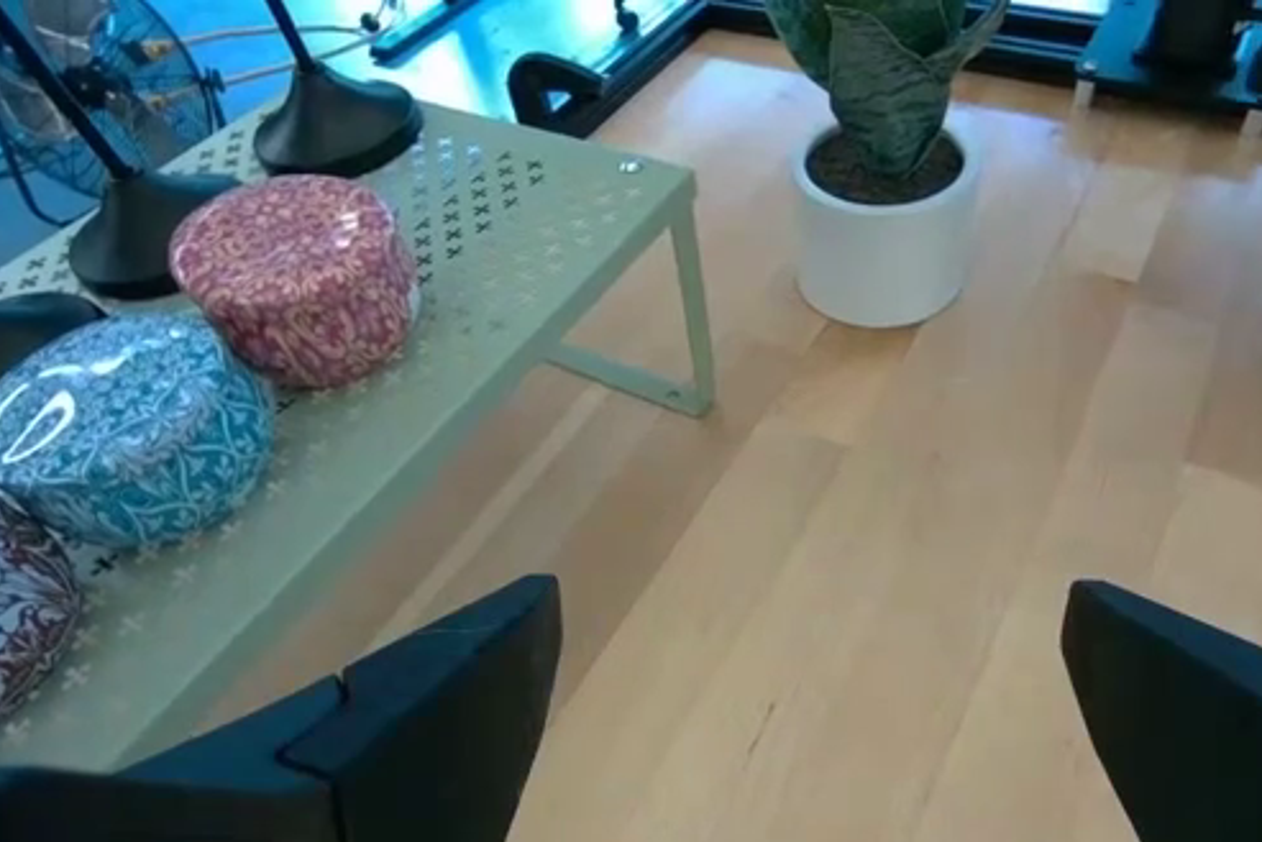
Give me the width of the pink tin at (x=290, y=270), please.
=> 2.2 inches.
